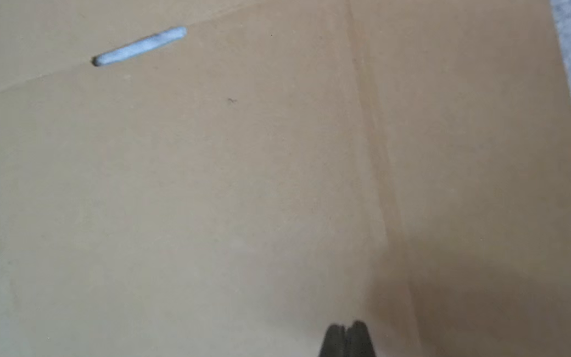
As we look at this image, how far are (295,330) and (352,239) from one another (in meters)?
0.033

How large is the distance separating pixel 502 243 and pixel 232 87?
0.296 ft

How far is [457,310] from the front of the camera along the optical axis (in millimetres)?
98

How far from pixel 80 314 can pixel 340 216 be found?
0.103 metres

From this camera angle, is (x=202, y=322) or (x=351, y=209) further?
(x=202, y=322)

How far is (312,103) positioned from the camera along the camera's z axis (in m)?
0.110

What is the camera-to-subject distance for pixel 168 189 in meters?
0.133

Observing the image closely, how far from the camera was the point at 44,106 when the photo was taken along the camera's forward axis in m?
0.151

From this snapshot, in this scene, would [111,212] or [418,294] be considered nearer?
[418,294]

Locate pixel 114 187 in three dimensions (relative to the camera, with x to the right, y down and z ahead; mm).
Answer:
(-58, 2, 142)

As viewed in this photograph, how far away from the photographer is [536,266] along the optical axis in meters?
0.087

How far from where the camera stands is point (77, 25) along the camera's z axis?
5.59 inches

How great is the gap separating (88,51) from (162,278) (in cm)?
7.9

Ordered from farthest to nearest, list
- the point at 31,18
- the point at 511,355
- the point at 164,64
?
1. the point at 31,18
2. the point at 164,64
3. the point at 511,355

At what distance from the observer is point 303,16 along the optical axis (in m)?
0.108

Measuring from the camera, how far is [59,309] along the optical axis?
15.6cm

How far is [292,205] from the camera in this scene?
4.57 inches

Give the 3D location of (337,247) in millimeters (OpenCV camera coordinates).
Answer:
(16, 19, 112)

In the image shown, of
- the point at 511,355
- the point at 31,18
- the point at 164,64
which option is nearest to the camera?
the point at 511,355

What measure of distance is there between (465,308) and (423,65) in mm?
63

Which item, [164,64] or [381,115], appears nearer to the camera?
[381,115]

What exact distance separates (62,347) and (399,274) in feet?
0.416

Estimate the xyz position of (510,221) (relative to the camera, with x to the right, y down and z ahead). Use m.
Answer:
(0.058, 0.010, 0.089)
